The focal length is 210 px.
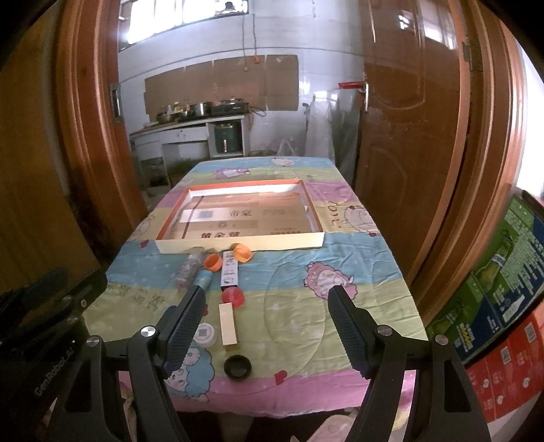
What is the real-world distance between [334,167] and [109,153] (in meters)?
0.692

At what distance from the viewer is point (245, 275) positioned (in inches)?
12.37

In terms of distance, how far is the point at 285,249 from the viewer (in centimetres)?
35.6

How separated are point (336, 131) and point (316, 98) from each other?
56.6cm

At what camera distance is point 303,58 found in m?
1.611

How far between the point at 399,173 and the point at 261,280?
0.723 metres

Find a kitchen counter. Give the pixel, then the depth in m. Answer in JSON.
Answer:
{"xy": [190, 123], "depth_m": 1.592}

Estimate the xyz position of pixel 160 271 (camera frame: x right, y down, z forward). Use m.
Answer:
(-0.183, 0.065, 0.322)

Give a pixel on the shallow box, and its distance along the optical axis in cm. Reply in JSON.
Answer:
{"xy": [272, 243], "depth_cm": 34.7}

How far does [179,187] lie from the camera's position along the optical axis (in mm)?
598

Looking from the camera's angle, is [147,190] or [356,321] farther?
[147,190]

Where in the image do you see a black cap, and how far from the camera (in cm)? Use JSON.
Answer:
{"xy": [238, 367], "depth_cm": 19.7}

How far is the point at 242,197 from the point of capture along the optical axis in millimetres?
508

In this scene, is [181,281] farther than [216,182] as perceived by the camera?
No

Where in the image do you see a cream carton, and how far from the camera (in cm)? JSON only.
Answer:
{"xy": [228, 325], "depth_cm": 22.9}

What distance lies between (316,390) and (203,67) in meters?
2.591

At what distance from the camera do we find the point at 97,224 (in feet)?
1.067

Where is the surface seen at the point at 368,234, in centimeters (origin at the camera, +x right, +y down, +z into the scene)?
(19.9, 0.4, 38.4)

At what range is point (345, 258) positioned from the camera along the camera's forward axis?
13.16 inches

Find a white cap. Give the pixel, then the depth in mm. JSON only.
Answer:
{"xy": [205, 335], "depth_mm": 223}

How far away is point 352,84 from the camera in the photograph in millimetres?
1278

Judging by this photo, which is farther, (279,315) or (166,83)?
(166,83)
